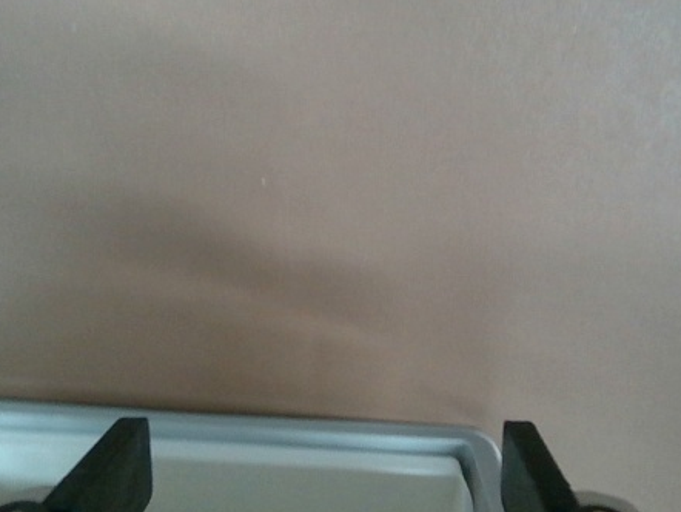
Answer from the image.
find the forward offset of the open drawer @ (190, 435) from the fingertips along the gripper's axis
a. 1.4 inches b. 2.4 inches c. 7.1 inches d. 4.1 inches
d. 4.1 inches
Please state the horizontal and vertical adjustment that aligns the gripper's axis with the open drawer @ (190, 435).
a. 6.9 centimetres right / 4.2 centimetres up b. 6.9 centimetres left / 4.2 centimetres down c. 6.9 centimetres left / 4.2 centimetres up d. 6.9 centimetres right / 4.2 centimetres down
b. 6.9 centimetres left / 4.2 centimetres down
